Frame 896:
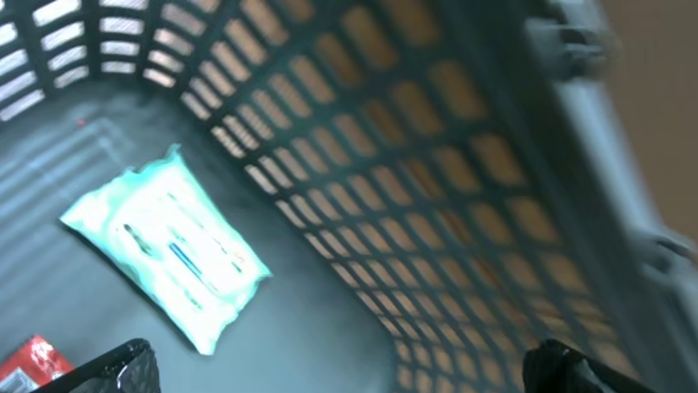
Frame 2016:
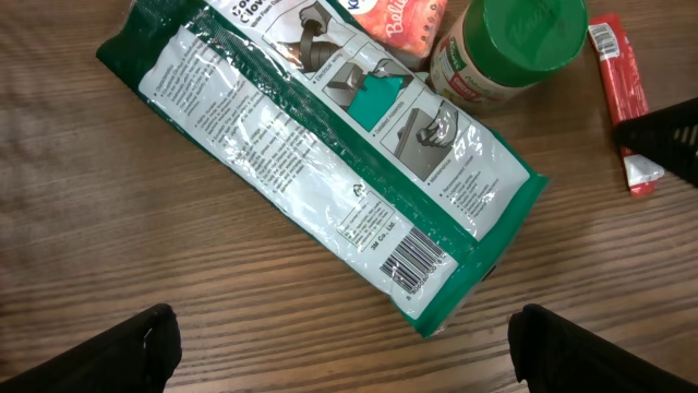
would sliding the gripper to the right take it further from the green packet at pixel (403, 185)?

No

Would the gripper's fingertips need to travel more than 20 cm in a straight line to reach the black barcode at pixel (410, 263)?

No

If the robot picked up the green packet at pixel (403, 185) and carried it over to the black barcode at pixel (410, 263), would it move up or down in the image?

down

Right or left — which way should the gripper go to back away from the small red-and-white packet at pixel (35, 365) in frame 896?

right

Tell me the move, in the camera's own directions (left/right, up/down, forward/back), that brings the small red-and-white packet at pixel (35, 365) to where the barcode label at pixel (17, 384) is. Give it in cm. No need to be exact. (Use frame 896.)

left by 1, down by 1, back by 1

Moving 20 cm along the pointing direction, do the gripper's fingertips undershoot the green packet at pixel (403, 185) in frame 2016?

No

